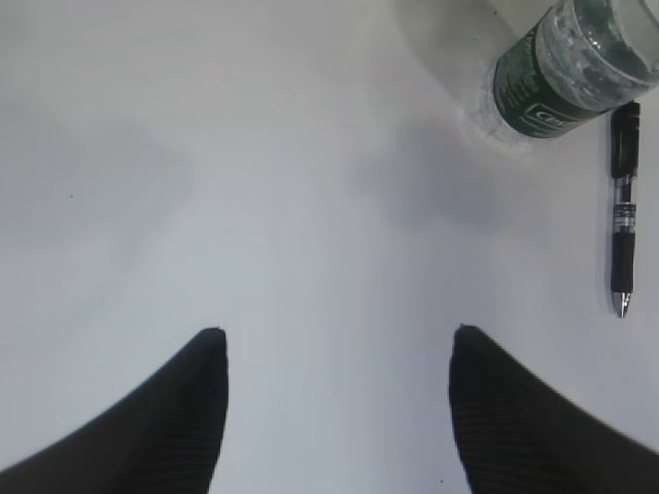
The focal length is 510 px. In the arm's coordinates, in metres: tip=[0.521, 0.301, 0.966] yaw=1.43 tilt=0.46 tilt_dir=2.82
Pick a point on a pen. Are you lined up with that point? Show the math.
Pen: at (625, 118)
Spot straight below the gripper: (307, 307)
Offset right in the image ≈ 0.204 m
Offset up in the image ≈ 0.123 m
Image right, in the arm's axes = (cos(yaw), sin(yaw)) = (cos(1.43), sin(1.43)) = (0.140, 0.990)
Image up, in the arm's axes = (-sin(yaw), cos(yaw)) = (-0.990, 0.140)
Move = offset right × image right + offset up × image up = 0.204 × (0.140, 0.990) + 0.123 × (-0.990, 0.140) = (-0.093, 0.219) m
Target = tip + move = (0.521, 0.301) + (-0.093, 0.219) = (0.428, 0.520) m
Length of the move = √((-0.093)² + 0.219²) = 0.238 m
Lined up (within 0.02 m)? 0.238 ≥ 0.02, so no
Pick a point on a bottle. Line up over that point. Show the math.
Bottle: at (587, 59)
Spot straight below the gripper: (307, 307)
Offset right in the image ≈ 0.118 m
Offset up in the image ≈ 0.117 m
Image right, in the arm's axes = (cos(yaw), sin(yaw)) = (cos(1.43), sin(1.43)) = (0.140, 0.990)
Image up, in the arm's axes = (-sin(yaw), cos(yaw)) = (-0.990, 0.140)
Move = offset right × image right + offset up × image up = 0.118 × (0.140, 0.990) + 0.117 × (-0.990, 0.140) = (-0.099, 0.133) m
Target = tip + move = (0.521, 0.301) + (-0.099, 0.133) = (0.422, 0.434) m
Length of the move = √((-0.099)² + 0.133²) = 0.166 m
Lined up before the move (within 0.02 m)? 0.166 ≥ 0.02, so no
